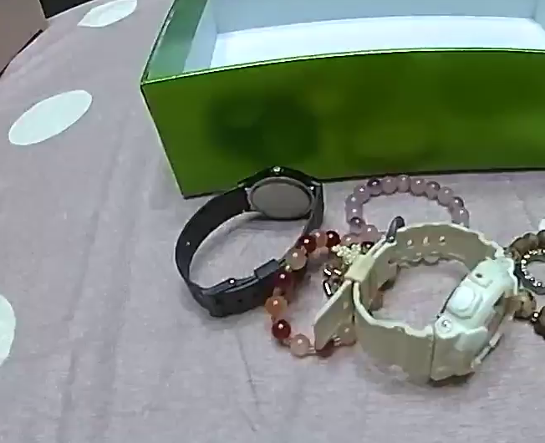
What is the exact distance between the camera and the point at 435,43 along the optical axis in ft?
1.188

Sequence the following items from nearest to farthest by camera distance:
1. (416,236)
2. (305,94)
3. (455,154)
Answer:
(416,236) → (305,94) → (455,154)

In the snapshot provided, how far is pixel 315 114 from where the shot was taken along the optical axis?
0.237 m

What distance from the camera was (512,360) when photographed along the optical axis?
7.17 inches

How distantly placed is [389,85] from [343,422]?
0.146 meters

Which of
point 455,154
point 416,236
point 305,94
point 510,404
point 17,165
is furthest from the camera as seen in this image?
point 17,165

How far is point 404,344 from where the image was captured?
0.167 m

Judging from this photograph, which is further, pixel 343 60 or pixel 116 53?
pixel 116 53

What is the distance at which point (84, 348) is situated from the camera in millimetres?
218

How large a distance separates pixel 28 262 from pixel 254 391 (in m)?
0.156

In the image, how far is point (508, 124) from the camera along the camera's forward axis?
23.5 cm

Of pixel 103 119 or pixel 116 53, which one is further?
pixel 116 53

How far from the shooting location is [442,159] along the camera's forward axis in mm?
253

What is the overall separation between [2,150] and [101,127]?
0.088 meters

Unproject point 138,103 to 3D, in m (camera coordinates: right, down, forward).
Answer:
(-0.097, -0.089, 0.362)

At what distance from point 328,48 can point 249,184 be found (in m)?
0.183

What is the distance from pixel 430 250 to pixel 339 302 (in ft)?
0.168

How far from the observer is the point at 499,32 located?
0.371m

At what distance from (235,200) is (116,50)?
277mm

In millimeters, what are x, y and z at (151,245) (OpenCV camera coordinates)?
(-61, 11, 256)

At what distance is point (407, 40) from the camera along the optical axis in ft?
1.207

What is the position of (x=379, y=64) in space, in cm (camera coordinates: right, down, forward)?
(4.6, -7.0, 21.6)
